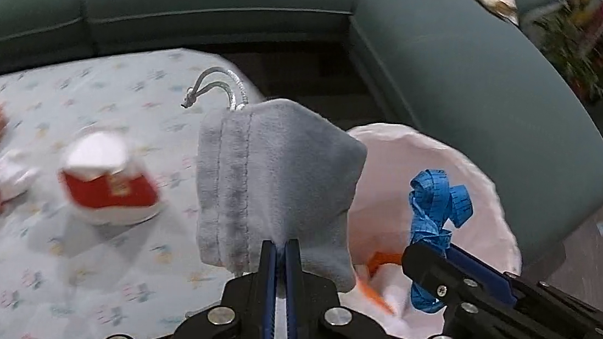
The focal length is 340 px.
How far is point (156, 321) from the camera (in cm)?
22.5
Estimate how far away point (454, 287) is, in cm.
11.9
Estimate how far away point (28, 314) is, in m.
0.20
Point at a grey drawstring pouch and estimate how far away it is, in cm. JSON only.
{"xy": [277, 173], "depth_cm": 12.5}
